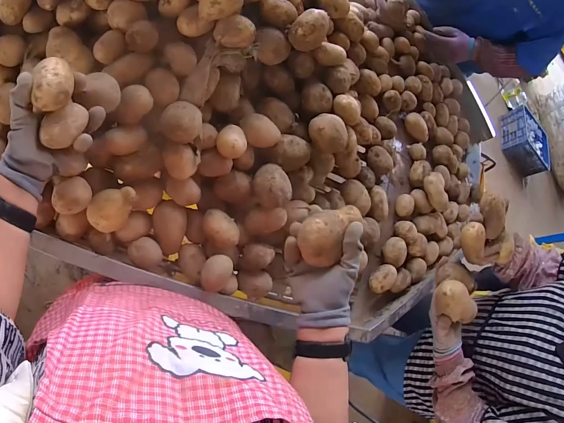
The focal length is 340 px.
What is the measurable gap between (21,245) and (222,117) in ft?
1.121

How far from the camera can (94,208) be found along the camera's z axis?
0.407 metres

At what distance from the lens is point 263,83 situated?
543 mm

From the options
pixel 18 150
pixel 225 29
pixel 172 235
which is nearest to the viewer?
pixel 18 150

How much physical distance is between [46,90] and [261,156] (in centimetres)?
33.2

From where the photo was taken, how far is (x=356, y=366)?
0.981 metres

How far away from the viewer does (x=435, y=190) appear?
28.66 inches

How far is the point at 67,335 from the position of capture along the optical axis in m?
0.219

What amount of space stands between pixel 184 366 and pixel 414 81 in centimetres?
82.8

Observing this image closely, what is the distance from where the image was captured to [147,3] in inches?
15.01

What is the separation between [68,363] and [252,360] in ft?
0.546

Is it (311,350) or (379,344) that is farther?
(379,344)

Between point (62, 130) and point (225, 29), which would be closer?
point (62, 130)

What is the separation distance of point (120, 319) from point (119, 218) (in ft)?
0.659

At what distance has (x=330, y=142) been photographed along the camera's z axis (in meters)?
0.534

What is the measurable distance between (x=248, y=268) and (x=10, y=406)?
1.375 ft

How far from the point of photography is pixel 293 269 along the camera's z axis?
0.469 m

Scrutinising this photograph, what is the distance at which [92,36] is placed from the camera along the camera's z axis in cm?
40.7

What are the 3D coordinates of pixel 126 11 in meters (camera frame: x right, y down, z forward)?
(-0.195, -0.277, 0.375)

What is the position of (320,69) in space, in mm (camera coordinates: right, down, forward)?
(79, -241, 561)

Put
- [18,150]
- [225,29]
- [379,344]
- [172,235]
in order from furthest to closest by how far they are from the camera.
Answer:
[379,344]
[172,235]
[225,29]
[18,150]

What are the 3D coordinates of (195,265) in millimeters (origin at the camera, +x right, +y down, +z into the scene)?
(-127, 83, 501)
